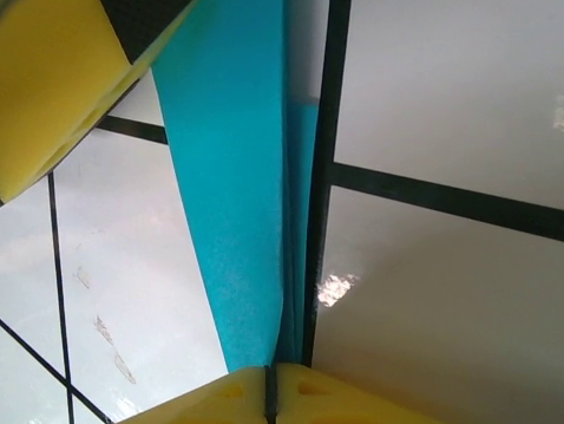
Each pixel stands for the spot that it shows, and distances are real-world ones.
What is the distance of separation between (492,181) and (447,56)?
0.059ft

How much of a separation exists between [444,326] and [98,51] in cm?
7.2

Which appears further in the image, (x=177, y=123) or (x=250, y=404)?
(x=177, y=123)

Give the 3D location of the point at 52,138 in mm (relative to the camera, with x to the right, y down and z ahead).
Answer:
(-42, -13, 84)

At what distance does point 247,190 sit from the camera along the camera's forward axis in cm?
8.9

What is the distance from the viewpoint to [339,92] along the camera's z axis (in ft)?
0.249

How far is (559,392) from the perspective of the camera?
6.4 centimetres

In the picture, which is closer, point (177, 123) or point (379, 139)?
point (379, 139)

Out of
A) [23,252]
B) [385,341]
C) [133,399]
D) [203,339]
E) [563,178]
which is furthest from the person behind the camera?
[23,252]

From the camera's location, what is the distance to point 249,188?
0.088 meters

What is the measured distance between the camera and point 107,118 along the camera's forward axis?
0.388 ft

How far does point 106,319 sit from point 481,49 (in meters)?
0.123

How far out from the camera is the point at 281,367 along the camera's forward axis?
0.086m

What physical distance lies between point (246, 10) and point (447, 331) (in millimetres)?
62

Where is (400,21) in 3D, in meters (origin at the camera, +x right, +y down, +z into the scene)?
(0.017, -0.027, 0.068)

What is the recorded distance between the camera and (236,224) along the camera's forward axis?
0.092m

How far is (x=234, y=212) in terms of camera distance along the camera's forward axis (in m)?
0.092

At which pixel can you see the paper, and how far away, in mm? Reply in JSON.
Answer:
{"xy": [233, 201], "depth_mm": 91}
